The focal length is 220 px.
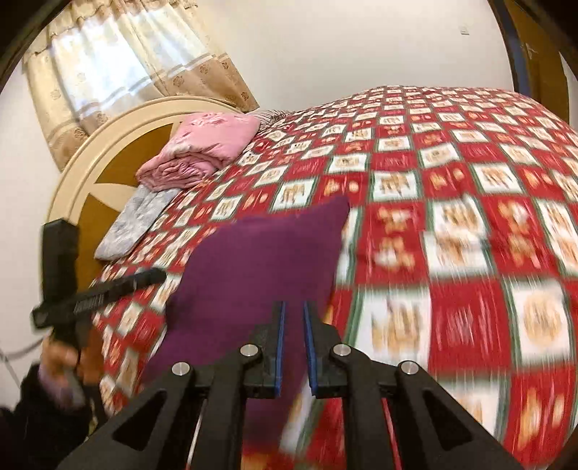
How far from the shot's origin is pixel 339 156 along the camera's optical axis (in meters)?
0.454

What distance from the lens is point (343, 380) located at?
6.8 centimetres

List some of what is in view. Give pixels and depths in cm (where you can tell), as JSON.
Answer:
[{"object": "grey pillow", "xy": [137, 220], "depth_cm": 74.5}, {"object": "wooden headboard", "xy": [108, 151]}]

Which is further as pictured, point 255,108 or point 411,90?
point 255,108

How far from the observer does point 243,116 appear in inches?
40.25

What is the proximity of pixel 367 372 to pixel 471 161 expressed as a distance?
404mm

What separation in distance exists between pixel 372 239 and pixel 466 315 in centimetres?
15.1

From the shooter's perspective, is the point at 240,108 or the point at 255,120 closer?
the point at 255,120

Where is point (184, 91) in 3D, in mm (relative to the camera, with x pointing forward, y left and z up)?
(1057, 704, 1032)

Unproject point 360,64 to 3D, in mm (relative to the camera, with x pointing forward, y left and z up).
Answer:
(1258, -556, 1482)

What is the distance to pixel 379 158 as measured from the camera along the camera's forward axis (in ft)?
1.319

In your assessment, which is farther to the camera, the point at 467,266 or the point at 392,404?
the point at 467,266

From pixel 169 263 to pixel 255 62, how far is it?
70.96 inches

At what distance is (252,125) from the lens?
3.353ft

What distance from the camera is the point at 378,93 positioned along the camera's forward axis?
0.864m

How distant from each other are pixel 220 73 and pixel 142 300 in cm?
161.7

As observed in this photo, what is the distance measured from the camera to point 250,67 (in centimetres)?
135.8

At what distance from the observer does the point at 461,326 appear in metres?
0.146
